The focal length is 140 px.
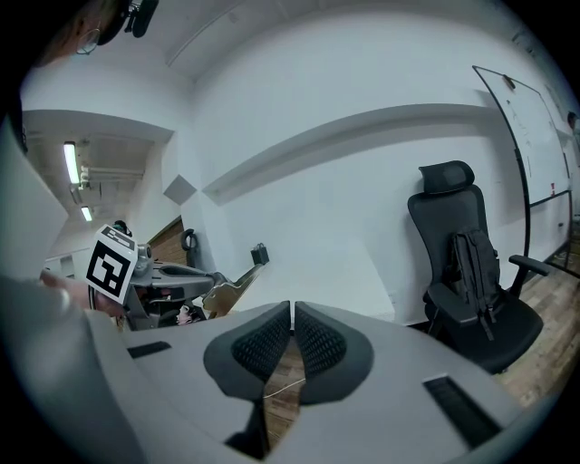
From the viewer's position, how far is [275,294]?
56.1 centimetres

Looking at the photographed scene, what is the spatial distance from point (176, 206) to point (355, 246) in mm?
2145

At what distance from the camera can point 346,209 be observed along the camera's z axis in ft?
2.916

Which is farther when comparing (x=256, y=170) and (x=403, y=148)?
(x=256, y=170)

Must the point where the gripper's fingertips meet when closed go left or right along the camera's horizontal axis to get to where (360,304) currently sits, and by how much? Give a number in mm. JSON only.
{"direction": "right", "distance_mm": 213}

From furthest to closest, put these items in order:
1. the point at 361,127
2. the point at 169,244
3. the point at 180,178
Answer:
the point at 169,244 → the point at 180,178 → the point at 361,127

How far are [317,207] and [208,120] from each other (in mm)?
1414

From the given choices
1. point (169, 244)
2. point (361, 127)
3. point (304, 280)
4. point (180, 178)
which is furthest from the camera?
point (169, 244)

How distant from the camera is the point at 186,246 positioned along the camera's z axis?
3.510 feet

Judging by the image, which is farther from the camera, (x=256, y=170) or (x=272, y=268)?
(x=256, y=170)

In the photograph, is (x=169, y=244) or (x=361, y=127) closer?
(x=361, y=127)

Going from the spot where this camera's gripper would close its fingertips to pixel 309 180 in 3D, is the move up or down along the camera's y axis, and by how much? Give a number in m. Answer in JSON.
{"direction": "up", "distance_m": 0.427}

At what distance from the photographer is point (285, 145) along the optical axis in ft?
2.852

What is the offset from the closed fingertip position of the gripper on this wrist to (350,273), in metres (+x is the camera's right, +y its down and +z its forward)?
(0.272, 0.129, 0.457)

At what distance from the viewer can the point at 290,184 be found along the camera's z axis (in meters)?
1.011

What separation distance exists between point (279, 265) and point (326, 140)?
3.216 feet

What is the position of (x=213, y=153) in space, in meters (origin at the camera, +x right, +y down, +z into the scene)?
(-0.710, -0.725, 1.064)

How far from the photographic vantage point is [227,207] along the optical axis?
1.278m

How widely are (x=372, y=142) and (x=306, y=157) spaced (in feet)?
1.563

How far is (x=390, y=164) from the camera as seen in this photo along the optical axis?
2.419ft

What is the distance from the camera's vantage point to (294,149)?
0.955 m

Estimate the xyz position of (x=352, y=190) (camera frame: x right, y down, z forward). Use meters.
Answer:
(0.417, -0.280, 0.858)

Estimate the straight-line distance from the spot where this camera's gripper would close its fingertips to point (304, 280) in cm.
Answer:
55.4

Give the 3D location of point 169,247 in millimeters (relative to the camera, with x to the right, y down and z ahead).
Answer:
(-2233, 291, 2024)

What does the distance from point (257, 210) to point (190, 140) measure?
1.125m

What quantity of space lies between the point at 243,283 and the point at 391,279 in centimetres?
104.2

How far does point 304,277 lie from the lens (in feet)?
2.160
